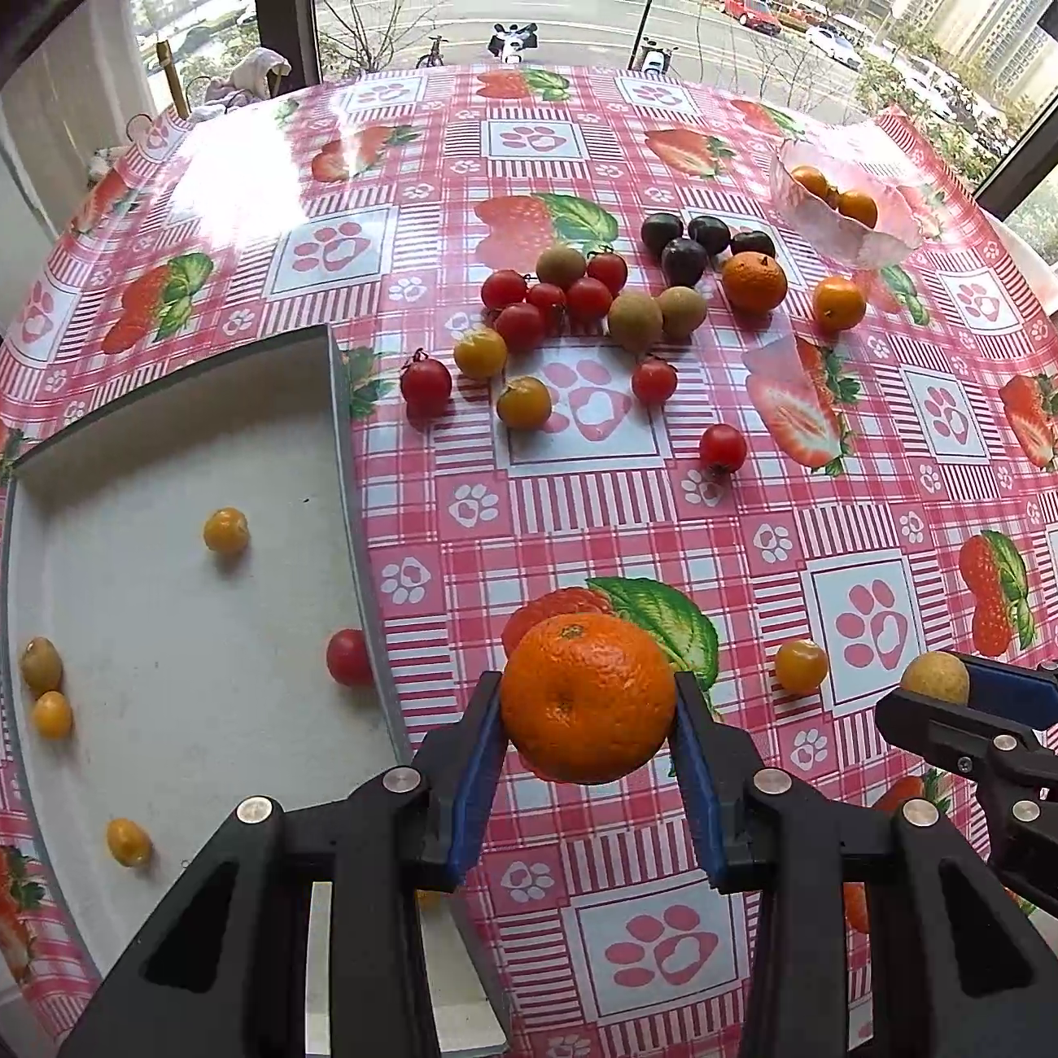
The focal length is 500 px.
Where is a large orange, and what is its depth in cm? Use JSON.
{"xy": [587, 698], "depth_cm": 9.8}
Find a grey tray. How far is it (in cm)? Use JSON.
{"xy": [177, 619], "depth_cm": 16.1}
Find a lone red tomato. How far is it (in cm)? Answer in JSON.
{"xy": [721, 446], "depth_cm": 20.9}
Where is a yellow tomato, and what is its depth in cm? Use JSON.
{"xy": [225, 530], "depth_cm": 16.1}
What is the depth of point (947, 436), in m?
0.267
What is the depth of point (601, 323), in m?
0.237
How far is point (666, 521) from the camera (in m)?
0.214
